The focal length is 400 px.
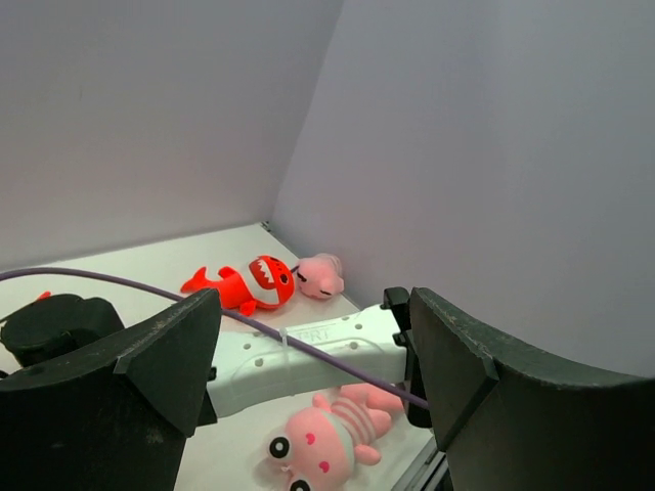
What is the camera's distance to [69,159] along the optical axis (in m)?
0.676

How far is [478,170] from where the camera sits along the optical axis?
0.794 m

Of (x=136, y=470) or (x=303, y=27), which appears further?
(x=303, y=27)

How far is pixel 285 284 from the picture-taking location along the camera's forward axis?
828 millimetres

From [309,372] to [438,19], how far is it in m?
0.739

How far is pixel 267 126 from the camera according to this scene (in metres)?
0.960

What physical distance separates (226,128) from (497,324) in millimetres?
719

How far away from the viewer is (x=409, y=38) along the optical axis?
2.690 feet

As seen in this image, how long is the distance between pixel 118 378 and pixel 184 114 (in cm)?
80.3

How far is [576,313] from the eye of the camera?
0.739 m

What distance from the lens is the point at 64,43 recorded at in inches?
22.72

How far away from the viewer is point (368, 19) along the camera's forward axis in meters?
0.867

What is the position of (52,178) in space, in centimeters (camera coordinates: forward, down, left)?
(67.6, -12.4, 47.4)

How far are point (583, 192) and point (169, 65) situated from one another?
2.496 feet

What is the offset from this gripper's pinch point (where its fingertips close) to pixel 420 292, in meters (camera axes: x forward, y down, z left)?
(-0.011, -0.002, -0.037)

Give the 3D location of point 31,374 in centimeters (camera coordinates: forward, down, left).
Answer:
(7.4, 2.3, 5.6)

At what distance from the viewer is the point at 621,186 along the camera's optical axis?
25.78 inches

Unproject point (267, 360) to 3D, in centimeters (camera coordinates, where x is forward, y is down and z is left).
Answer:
(34.9, 9.5, 5.5)

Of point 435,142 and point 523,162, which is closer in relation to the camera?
point 523,162

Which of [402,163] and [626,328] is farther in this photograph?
[402,163]

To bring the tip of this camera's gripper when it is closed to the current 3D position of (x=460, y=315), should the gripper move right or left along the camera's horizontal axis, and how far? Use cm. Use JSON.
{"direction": "right", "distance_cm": 4.2}

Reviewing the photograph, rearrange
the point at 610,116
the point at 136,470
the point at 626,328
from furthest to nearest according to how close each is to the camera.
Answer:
the point at 626,328 > the point at 610,116 > the point at 136,470

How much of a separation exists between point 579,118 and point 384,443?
0.647 metres

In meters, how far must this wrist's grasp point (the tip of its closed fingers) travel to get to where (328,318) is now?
0.776

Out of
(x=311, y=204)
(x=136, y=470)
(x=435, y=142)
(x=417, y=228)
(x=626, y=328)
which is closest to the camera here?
(x=136, y=470)

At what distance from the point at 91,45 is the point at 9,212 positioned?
30.5 cm

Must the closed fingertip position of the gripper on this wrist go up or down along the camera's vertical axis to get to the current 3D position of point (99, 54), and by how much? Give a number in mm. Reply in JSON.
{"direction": "up", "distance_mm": 323}
